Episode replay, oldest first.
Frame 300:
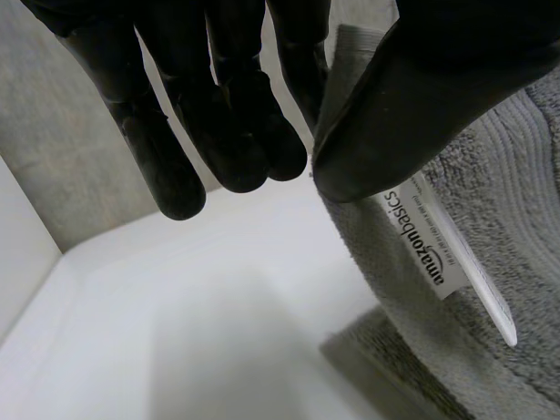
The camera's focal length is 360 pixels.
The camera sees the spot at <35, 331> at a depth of 35.6 centimeters.
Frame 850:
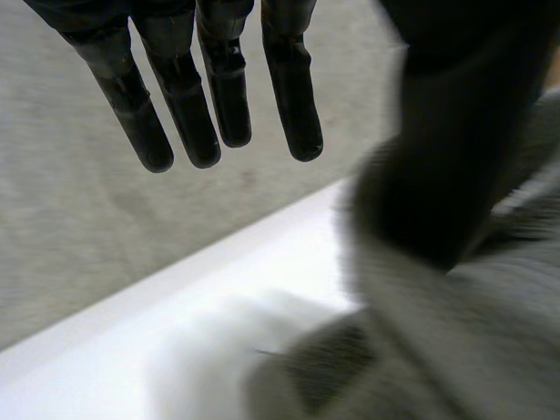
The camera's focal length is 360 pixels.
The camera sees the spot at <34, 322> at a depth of 44.1 centimeters.
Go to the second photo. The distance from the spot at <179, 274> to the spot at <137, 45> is 33.3 centimeters.
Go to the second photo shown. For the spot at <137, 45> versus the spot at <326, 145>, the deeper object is the spot at <326, 145>.
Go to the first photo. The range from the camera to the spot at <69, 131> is 53.4 centimeters.
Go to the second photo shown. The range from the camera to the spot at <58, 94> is 46.4 centimeters.
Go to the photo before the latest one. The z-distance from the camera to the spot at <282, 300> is 29.1 centimeters.
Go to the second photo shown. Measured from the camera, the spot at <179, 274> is 45.2 centimeters away.
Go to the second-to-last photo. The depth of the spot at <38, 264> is 48.5 centimeters.
